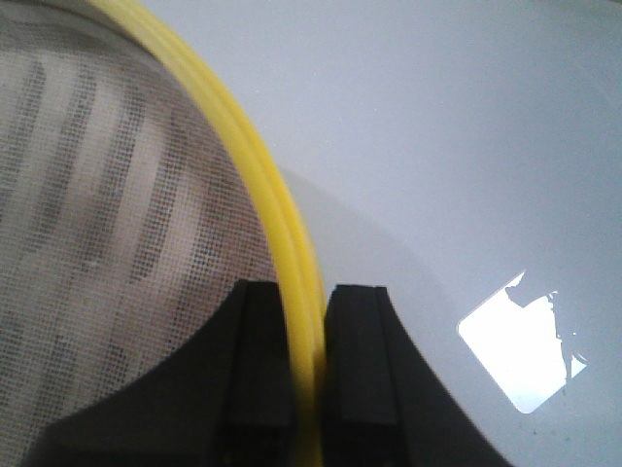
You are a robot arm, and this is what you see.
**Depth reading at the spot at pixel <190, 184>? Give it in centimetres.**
15.3 centimetres

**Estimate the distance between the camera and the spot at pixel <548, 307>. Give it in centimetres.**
22.5 centimetres

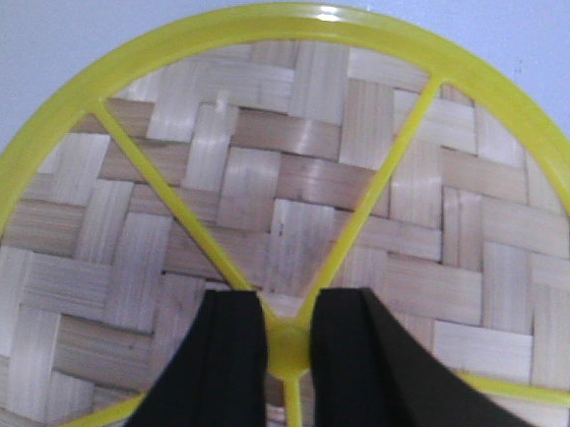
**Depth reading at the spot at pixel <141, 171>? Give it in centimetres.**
15.2 centimetres

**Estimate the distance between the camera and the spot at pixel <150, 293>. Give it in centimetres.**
14.4 centimetres

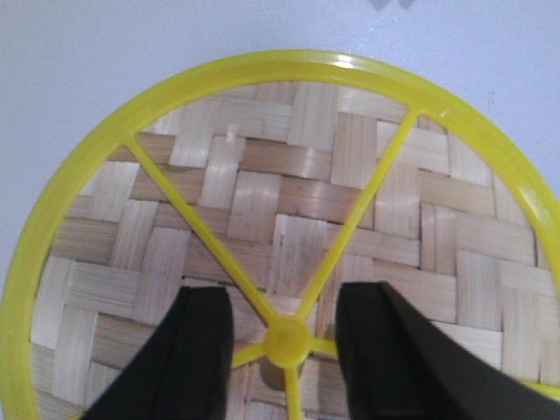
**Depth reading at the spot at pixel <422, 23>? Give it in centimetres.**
33.0 centimetres

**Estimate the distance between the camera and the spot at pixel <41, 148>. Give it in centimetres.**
32.4 centimetres

